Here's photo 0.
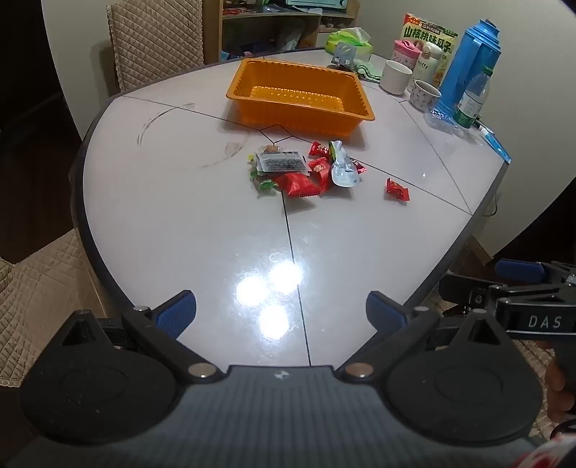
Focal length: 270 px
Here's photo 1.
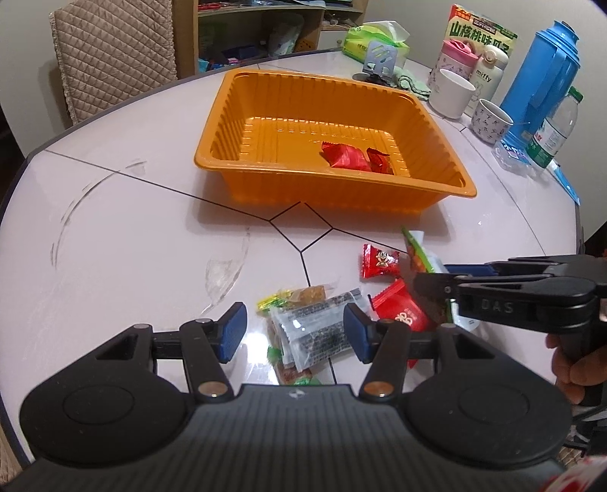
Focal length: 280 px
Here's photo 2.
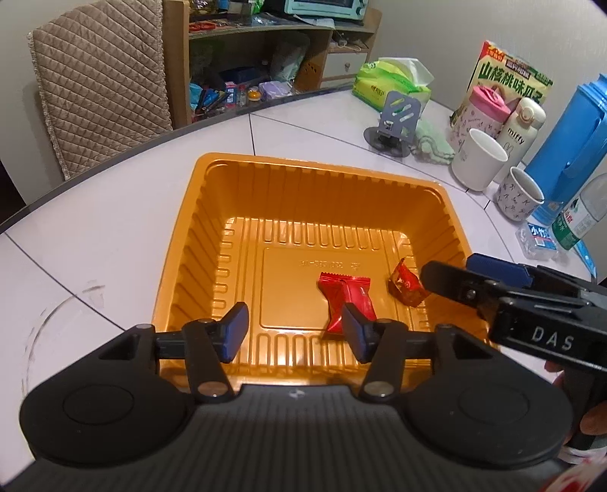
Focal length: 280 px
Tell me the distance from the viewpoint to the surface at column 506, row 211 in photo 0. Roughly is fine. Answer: The camera is 1.08m from the surface at column 506, row 211 in photo 0.
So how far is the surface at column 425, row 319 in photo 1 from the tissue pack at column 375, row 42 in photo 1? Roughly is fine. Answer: The distance is about 0.52m.
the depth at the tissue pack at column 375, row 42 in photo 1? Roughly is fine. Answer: Roughly 0.44m from the viewpoint.
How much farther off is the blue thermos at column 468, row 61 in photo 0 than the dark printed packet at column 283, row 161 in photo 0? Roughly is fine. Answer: 0.09m.
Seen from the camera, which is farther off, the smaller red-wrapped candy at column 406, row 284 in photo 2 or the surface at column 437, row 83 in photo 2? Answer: The surface at column 437, row 83 in photo 2 is more distant.
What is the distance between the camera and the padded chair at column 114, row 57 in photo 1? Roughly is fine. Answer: Close to 0.65m.
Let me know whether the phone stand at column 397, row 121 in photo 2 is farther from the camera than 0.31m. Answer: yes
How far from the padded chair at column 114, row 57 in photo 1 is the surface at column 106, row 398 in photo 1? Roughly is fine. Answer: approx 1.06m
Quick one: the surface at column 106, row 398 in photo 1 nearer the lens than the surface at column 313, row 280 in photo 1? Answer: yes
